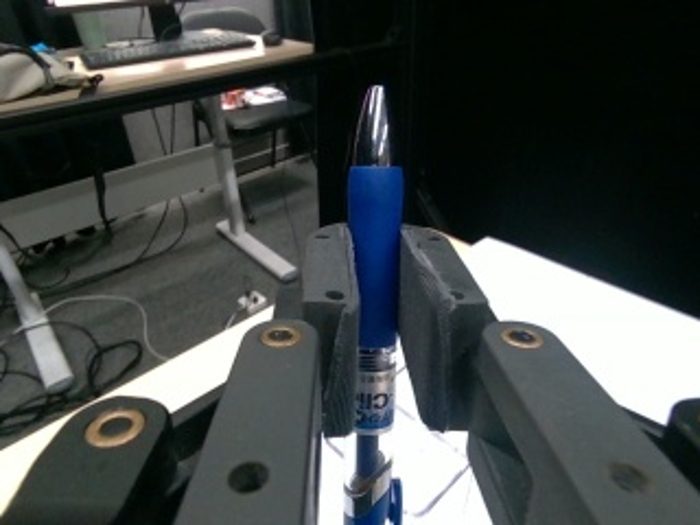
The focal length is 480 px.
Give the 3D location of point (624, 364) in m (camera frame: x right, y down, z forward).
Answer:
(0.232, 0.086, 0.403)

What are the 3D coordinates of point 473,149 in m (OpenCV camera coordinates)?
(0.335, -0.305, 1.292)

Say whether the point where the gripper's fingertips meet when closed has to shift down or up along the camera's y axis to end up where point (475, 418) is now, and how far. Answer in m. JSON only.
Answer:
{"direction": "down", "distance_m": 0.024}

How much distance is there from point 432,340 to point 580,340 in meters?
0.404

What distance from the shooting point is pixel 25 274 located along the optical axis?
1712 millimetres

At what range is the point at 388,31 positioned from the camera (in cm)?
123.9

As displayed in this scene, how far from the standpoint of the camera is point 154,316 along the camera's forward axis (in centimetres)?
150.4

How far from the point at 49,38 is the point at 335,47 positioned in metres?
1.019

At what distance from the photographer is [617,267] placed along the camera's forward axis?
1106mm

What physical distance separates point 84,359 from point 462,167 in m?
1.212

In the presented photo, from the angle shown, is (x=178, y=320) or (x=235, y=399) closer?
(x=235, y=399)

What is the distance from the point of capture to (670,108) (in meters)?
0.907

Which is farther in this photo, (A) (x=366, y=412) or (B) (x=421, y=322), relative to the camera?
(A) (x=366, y=412)

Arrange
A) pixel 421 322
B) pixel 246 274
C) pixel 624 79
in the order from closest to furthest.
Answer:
pixel 421 322, pixel 624 79, pixel 246 274

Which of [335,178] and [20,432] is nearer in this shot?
[20,432]

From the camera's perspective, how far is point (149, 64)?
114.0 centimetres

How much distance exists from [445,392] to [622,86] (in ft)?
3.565

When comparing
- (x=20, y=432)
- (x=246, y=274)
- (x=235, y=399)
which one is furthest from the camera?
(x=246, y=274)

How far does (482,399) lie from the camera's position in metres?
0.078

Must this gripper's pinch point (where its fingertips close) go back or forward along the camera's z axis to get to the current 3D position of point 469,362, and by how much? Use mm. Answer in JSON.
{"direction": "back", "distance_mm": 32}

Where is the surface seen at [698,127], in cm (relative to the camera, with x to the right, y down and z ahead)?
(64.8, -25.0, 88.6)

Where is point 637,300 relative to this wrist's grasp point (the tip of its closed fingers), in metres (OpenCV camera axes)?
(0.279, 0.036, 0.363)

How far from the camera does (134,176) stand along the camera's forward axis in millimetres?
1506

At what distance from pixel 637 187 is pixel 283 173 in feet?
5.695

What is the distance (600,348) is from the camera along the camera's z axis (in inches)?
16.56

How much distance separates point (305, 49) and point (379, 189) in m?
1.250

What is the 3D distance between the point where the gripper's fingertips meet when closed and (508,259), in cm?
46.5
